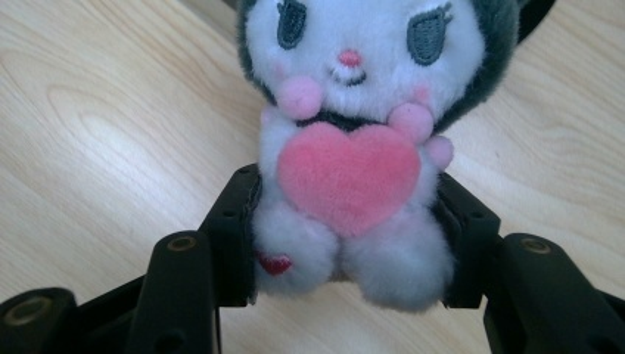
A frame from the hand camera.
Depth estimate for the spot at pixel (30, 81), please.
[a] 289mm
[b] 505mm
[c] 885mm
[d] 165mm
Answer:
d
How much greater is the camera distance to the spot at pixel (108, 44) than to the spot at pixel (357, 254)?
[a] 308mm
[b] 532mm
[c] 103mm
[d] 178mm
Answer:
c
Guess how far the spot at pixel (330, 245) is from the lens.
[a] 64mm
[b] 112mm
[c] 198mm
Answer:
a
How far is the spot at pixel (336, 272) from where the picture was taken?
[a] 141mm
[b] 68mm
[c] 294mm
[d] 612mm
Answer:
b
